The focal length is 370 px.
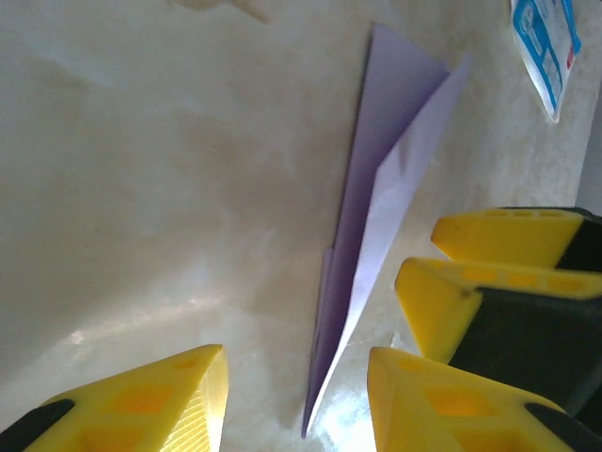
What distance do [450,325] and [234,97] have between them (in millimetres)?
101

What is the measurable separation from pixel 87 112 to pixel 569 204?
0.59m

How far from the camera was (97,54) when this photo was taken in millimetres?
94

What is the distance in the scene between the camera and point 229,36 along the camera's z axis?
11.7cm

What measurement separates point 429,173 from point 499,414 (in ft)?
0.59

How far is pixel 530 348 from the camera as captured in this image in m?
0.10

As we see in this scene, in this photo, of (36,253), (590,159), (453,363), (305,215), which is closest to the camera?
(36,253)

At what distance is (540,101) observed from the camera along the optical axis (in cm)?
33.6

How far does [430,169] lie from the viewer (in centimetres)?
22.1

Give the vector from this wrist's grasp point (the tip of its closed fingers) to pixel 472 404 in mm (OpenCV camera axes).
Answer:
(33, -1, -24)

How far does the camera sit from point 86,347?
10.6 centimetres

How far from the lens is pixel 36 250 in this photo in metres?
0.09

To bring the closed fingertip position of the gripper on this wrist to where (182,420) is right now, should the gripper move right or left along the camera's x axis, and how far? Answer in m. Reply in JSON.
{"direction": "left", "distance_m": 0.020}

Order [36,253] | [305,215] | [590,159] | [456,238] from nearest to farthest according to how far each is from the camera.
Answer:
1. [36,253]
2. [305,215]
3. [456,238]
4. [590,159]

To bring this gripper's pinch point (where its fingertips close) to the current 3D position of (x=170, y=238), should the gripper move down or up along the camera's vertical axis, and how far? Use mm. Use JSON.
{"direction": "up", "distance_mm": 31}

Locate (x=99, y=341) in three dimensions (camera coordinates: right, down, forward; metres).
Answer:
(-0.058, 0.033, 0.108)

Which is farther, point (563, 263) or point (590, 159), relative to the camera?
point (590, 159)

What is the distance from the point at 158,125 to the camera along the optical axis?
108 mm

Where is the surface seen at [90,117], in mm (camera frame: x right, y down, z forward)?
(-53, -29, 96)

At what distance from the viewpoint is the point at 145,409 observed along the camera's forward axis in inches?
2.85

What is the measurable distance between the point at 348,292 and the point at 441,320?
7.2cm

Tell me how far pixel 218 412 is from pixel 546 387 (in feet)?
0.29

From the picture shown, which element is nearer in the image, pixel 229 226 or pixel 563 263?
pixel 229 226

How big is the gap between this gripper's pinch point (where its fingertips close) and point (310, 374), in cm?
9.5

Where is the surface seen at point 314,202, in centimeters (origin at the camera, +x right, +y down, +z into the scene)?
(0.8, -1.1, 15.9)

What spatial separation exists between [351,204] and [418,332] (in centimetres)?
6.9

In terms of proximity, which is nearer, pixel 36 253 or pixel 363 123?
pixel 36 253
